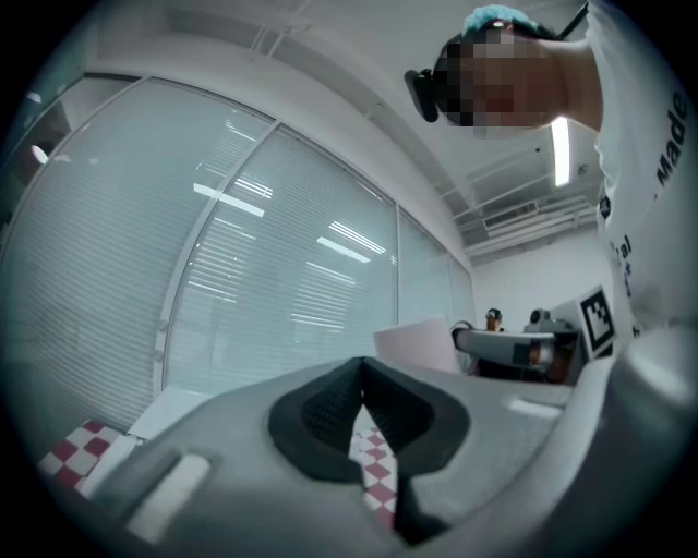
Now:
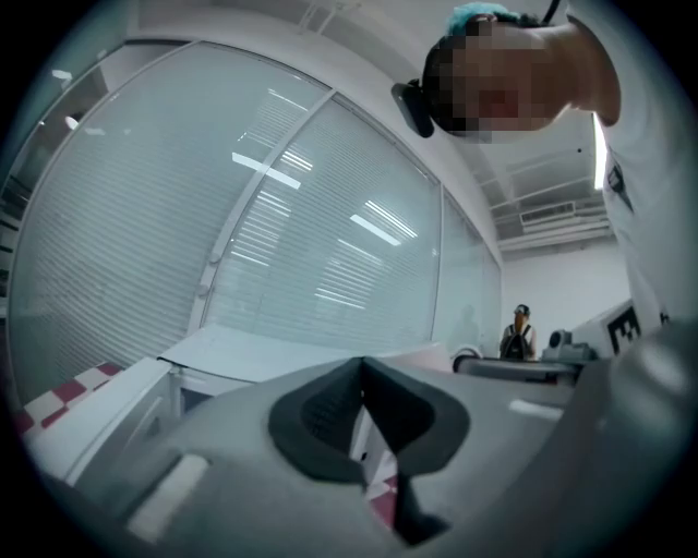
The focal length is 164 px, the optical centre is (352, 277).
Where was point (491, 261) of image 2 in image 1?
[458, 268]
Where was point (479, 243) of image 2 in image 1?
[443, 253]
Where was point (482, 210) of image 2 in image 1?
[445, 221]
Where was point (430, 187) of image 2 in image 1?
[384, 209]
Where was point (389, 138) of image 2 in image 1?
[338, 164]
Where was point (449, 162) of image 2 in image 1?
[406, 178]
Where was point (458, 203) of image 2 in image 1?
[417, 218]
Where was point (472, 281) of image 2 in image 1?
[438, 294]
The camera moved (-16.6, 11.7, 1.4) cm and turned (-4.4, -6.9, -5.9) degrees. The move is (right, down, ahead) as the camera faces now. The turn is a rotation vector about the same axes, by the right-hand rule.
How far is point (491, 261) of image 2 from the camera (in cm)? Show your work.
Match in image 1: (458, 268)
Lens distortion: too large to triangulate
Depth by eye ≈ 195.3 cm
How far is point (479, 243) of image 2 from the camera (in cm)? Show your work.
Match in image 1: (443, 253)
Lens distortion: too large to triangulate
Depth by eye ≈ 169.4 cm
